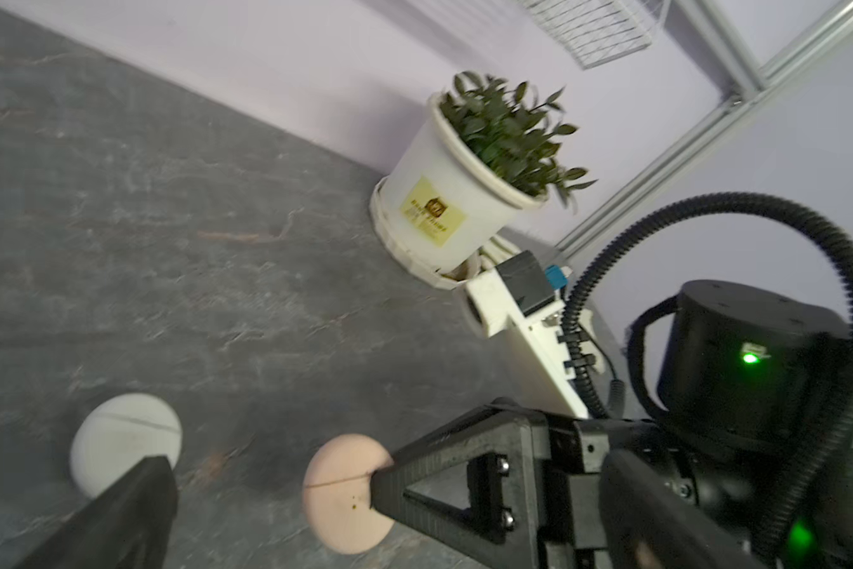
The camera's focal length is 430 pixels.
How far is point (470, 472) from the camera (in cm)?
23.6
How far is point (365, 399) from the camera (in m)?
0.343
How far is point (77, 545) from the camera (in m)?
0.068
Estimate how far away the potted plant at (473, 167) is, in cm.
42.7
